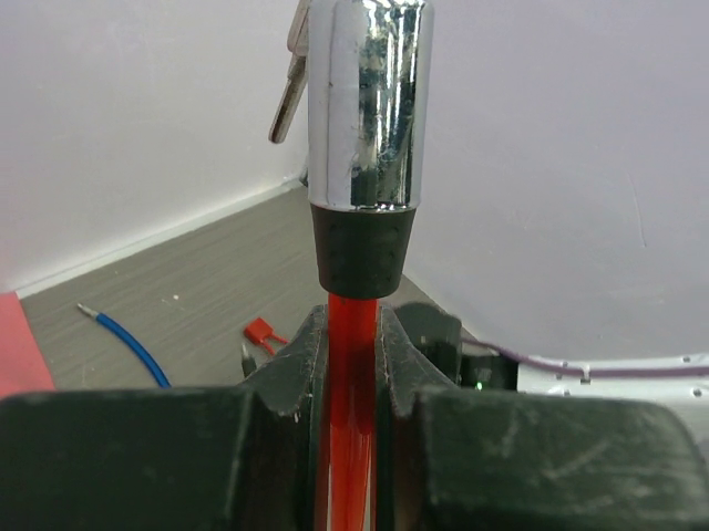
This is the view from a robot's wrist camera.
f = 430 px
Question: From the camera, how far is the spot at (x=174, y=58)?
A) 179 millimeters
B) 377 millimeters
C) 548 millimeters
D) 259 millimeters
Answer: C)

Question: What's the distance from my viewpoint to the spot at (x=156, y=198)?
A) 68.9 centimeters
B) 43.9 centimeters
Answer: A)

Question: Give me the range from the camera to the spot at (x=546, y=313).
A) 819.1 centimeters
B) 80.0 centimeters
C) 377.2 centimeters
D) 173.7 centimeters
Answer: B)

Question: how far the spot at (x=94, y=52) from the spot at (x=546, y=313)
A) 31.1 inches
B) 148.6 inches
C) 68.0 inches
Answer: A)

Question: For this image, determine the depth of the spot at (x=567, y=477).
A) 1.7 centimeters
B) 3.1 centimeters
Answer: B)

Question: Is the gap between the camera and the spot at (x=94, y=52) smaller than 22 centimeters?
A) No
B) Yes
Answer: A)

